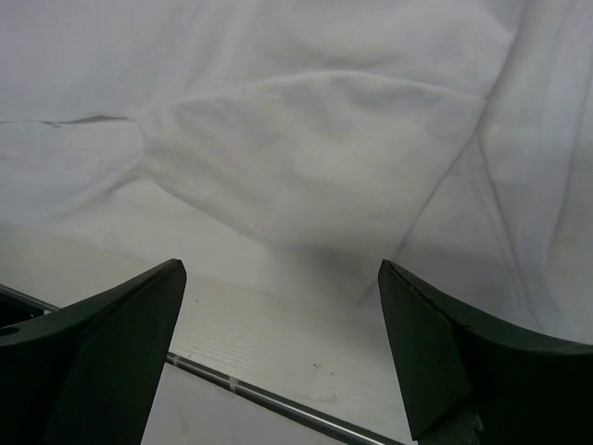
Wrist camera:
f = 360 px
Query: Pixel (228, 32) to pixel (549, 162), how far? Answer in cm.
Result: 17.9 centimeters
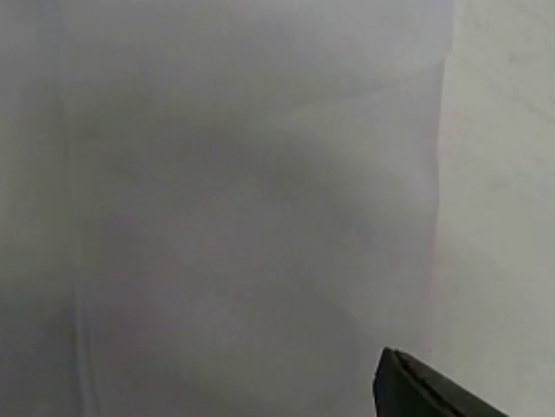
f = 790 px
Query: Pixel (467, 379) to pixel (229, 403), how far? Answer in cm.
Result: 5.6 centimeters
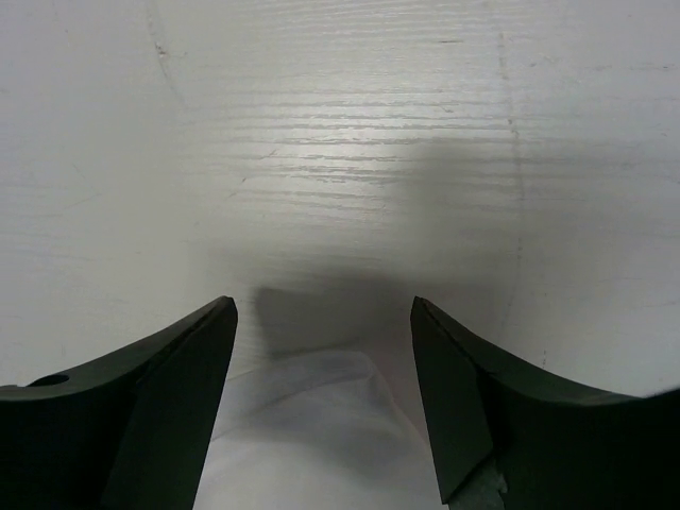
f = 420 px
Query: Pixel (149, 94) to pixel (194, 335), how far? Answer in cm.
Result: 10.2 centimeters
